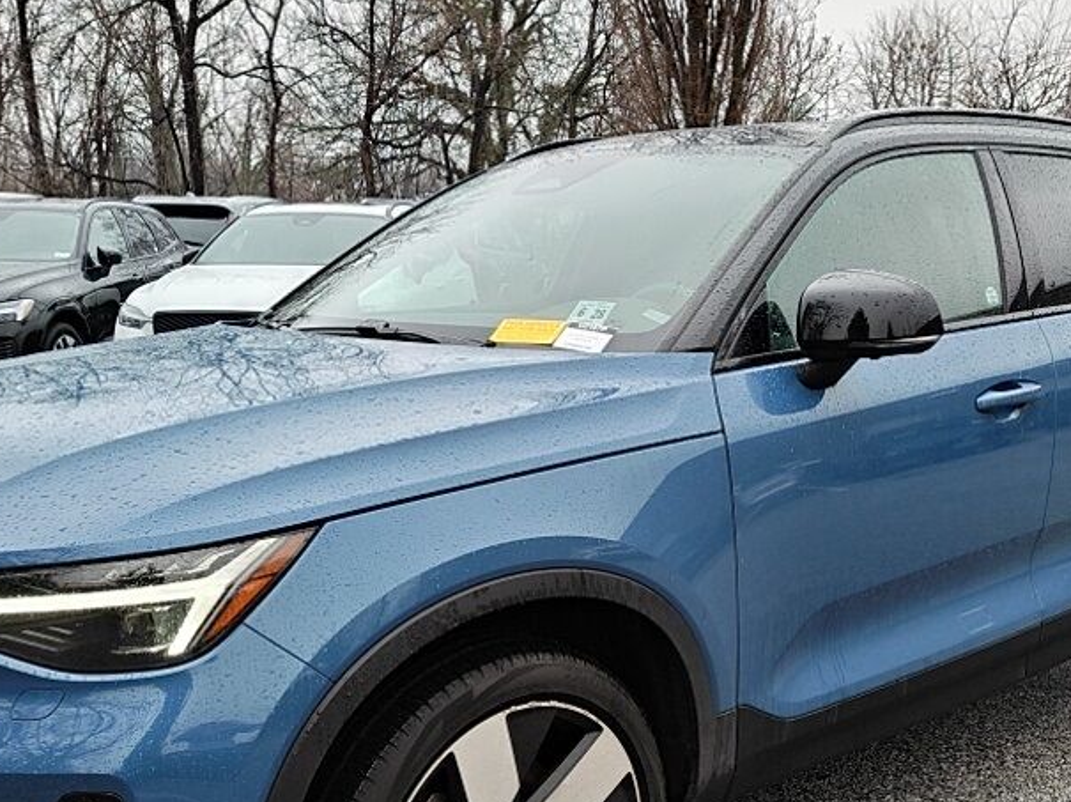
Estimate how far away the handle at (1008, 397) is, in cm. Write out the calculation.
Opposite edges: (974, 407), (1043, 389)
True span ≈ 14.8 cm
Span in the image = √((1043 − 974)² + (407 − 389)²) = 71 px
Focal length ≈ 1310 px
Distance from the camera = focal length × true span ÷ span in the image = 1310 × 14.8 ÷ 71 = 273.1 cm
